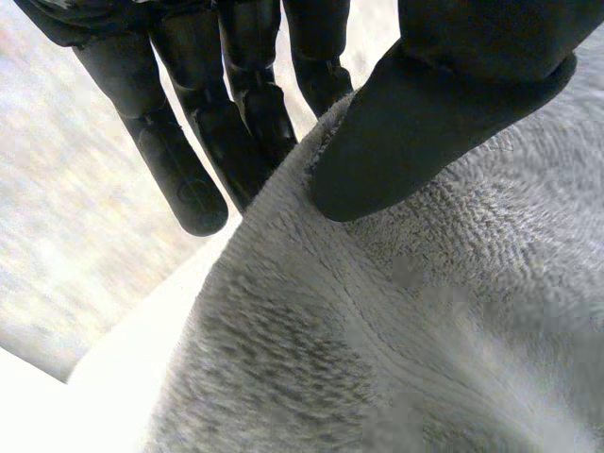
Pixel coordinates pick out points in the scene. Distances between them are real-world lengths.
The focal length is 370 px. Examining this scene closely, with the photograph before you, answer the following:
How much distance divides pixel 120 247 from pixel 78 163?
0.468ft

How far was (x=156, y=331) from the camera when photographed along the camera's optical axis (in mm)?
549

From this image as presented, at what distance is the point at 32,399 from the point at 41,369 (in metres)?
0.08

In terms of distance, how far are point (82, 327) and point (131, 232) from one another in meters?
0.17

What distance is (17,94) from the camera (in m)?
0.49

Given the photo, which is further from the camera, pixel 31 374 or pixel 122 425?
pixel 31 374

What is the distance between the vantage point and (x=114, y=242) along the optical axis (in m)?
0.59

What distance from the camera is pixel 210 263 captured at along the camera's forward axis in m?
0.61

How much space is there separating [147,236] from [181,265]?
78 mm

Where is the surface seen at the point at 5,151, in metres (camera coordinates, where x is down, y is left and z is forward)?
(-0.107, 0.405, 0.499)

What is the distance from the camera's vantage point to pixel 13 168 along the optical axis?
0.51 metres

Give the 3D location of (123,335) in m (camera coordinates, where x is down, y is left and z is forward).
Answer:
(0.171, 0.291, 0.596)

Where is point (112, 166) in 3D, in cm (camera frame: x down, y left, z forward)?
(-9.7, 29.1, 56.5)

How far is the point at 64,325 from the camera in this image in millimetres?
587

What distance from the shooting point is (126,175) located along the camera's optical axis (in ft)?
1.89

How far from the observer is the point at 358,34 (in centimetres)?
70.2

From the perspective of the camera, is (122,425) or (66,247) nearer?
(122,425)

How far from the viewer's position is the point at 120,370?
52.5cm

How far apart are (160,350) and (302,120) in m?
0.46

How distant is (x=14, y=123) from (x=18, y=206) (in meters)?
0.11
